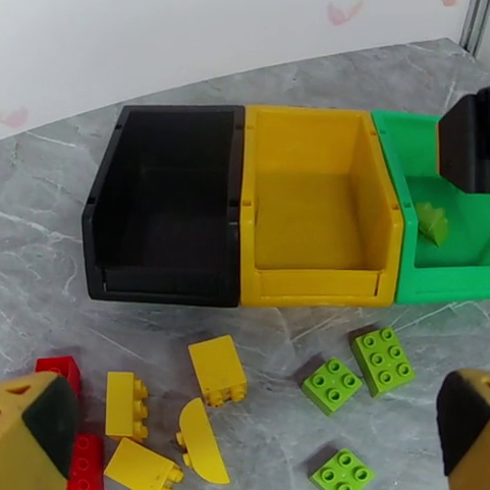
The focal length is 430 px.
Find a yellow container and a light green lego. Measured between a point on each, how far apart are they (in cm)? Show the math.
Yellow container: at (320, 213), depth ≈ 41.2 cm
Light green lego: at (382, 360), depth ≈ 29.0 cm
Difference in the image plane ≈ 10.8 cm
Depth difference = 41.2 - 29.0 = 12.2 cm
Distance = sqrt(difference in the image plane^2 + depth difference^2) = sqrt(10.8^2 + 12.2^2) = 16.3 cm
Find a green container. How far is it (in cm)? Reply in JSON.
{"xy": [484, 269], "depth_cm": 31.8}
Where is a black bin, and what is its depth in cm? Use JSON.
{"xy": [162, 209], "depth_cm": 41.1}
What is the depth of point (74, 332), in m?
0.319
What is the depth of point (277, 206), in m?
0.416
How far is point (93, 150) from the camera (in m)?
0.472
